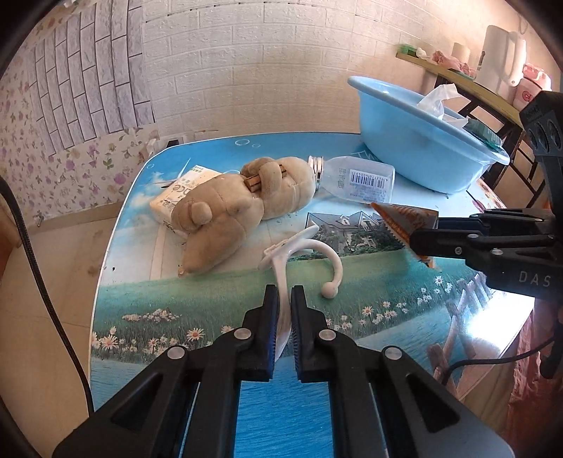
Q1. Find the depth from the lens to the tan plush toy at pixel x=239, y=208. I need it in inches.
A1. 4.8

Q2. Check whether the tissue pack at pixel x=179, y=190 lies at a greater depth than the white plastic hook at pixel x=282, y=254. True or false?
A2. true

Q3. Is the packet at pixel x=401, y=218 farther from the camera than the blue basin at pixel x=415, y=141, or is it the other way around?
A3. blue basin

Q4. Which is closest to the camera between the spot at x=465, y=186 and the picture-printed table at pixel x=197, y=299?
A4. picture-printed table at pixel x=197, y=299

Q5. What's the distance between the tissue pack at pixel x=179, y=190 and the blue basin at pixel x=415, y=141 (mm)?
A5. 232

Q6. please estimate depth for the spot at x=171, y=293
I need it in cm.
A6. 12.9

